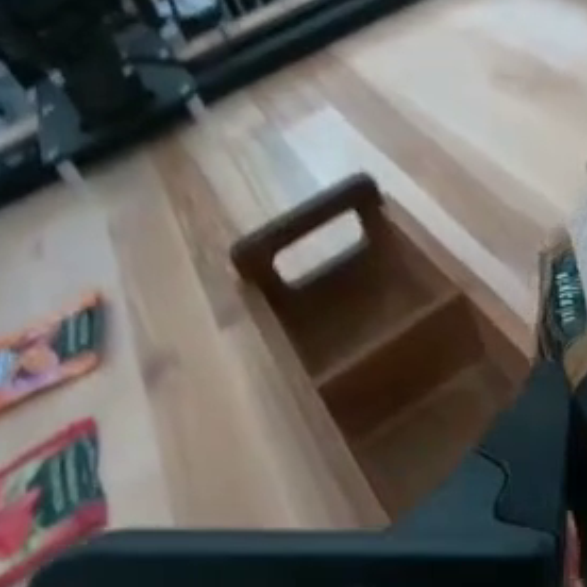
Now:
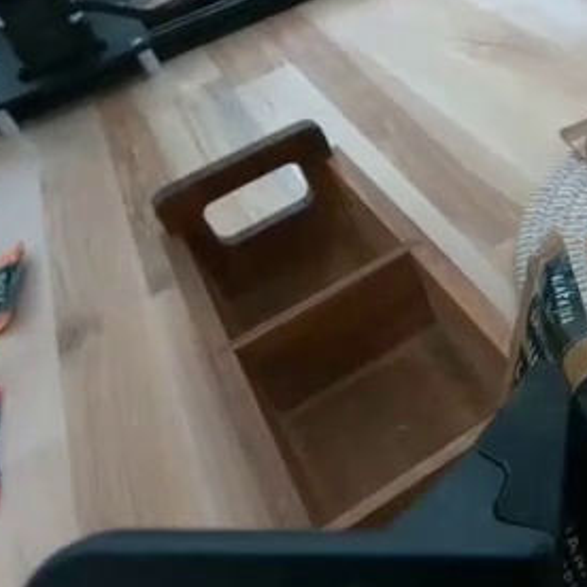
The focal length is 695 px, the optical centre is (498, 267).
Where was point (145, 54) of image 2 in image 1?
[192, 101]
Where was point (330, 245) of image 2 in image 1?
[387, 288]
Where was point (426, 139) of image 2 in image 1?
[461, 174]
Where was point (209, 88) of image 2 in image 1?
[255, 131]
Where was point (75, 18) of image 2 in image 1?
[127, 71]
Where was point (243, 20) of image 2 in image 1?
[279, 62]
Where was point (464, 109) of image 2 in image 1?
[495, 143]
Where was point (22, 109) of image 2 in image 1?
[84, 159]
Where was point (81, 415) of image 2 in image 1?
[171, 444]
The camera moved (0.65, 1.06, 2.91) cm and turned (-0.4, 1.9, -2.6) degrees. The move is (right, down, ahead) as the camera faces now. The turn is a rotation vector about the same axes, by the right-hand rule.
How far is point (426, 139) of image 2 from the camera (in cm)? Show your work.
Same point in image 1: (461, 174)
Lens distortion: small
With the camera's turn undone = (461, 174) rotated by (0.4, -1.9, 2.6) degrees = (442, 167)
Disparity in y = 167 - 139 = 28 px
Pixels from centre = 167 - 267 = -100 px
Depth = (focal length * move down - pixels from centre * move ahead) / disparity = (695 * 1.06 - (-100) * 2.91) / 28 = (736.7 - (-291)) / 28 = 1027.7 / 28 = 36.7 cm
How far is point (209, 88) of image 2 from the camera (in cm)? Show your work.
Same point in image 1: (255, 131)
Lens distortion: small
With the camera's turn undone = (255, 131) rotated by (0.4, -1.9, 2.6) degrees = (235, 113)
Disparity in x = 235 - 209 = 26 px
Pixels from centre = 235 - 498 = -263 px
Depth = (focal length * move right - pixels from centre * move ahead) / disparity = (695 * 0.65 - (-263) * 2.91) / 26 = (451.75 - (-765.33)) / 26 = 1217.08 / 26 = 46.8 cm
